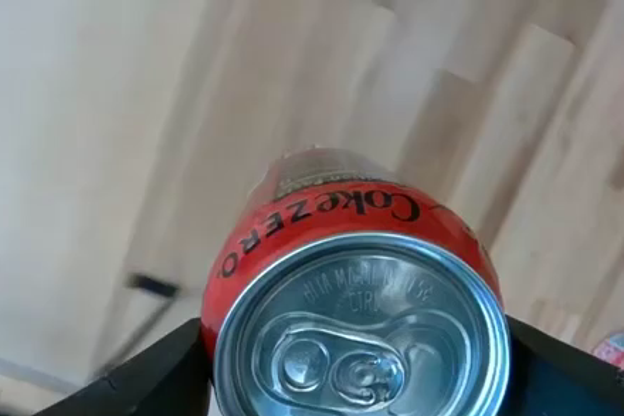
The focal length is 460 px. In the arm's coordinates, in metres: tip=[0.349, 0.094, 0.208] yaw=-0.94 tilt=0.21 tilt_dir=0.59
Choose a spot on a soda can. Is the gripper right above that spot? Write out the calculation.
Soda can: pixel (355, 331)
Where the gripper would land: (349, 340)
Offset right in the picture ≈ -0.001 m
Offset up in the picture ≈ 0.011 m
Picture right, in the arm's axes = (cos(yaw), sin(yaw)) = (cos(-0.94), sin(-0.94)) = (0.590, -0.808)
Picture up, in the arm's axes = (-sin(yaw), cos(yaw)) = (0.808, 0.590)
Move = offset right * picture right + offset up * picture up = -0.001 * (0.590, -0.808) + 0.011 * (0.808, 0.590) = (0.008, 0.007) m
New position = tip + move = (0.349, 0.094) + (0.008, 0.007) = (0.357, 0.101) m
Length of the move = sqrt(0.008^2 + 0.007^2) = 0.011 m
Lined up (within 0.02 m)? 0.011 < 0.02, so yes
